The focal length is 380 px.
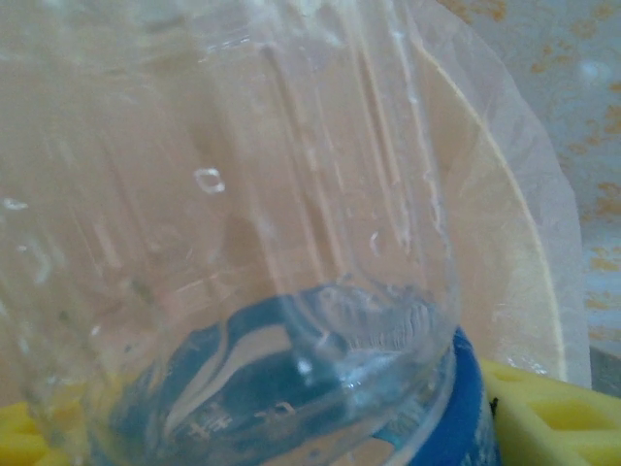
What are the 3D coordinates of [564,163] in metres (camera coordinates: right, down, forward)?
(0.197, -0.054, 0.288)

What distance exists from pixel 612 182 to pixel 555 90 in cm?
10.2

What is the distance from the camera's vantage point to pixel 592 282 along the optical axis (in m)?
0.407

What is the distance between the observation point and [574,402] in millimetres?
68

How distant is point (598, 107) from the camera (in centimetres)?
24.4

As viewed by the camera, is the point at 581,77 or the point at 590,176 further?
the point at 590,176

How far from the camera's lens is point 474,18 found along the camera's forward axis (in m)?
0.221

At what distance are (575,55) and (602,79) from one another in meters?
0.024

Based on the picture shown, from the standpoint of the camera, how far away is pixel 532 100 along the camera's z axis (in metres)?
0.253

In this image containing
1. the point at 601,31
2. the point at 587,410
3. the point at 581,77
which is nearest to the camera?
the point at 587,410

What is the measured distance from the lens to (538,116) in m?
0.262

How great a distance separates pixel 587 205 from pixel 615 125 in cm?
8.7

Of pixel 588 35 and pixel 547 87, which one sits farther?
pixel 547 87

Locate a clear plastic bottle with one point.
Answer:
[243,243]

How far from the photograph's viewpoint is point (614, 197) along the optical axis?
0.301 meters

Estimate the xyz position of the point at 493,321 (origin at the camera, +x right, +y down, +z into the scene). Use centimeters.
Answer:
(6.0, 2.8, 12.1)

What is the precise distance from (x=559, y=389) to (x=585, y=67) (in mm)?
234

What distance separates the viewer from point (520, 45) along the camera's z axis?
22.6 centimetres
